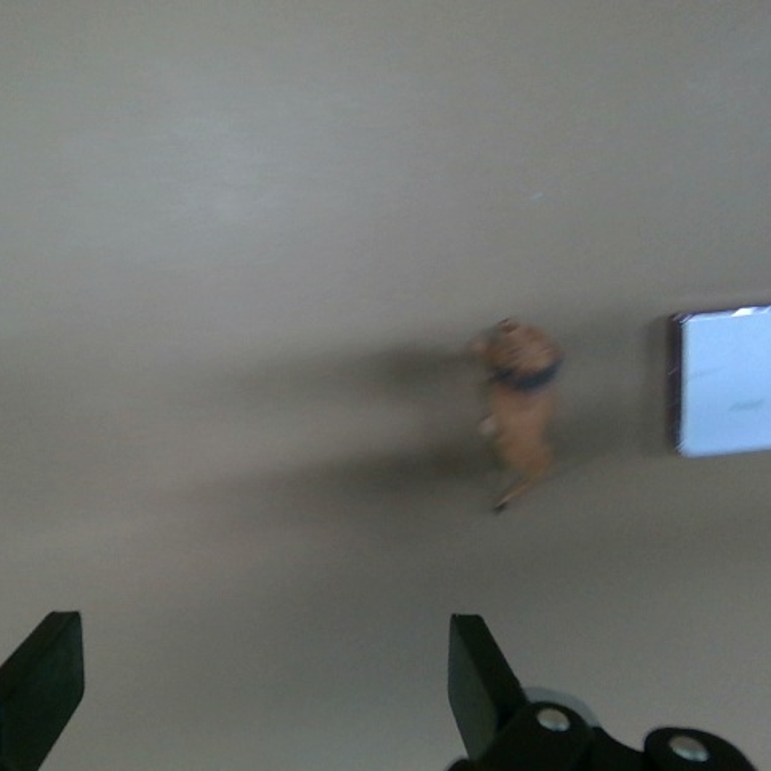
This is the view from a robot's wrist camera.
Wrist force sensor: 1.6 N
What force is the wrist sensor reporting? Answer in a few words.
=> 1.6 N
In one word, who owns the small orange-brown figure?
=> Unknown
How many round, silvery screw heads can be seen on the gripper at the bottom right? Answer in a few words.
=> Two screw heads
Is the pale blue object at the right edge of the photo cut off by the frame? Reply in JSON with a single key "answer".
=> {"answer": "yes"}
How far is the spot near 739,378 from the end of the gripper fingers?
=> about 34.6 cm
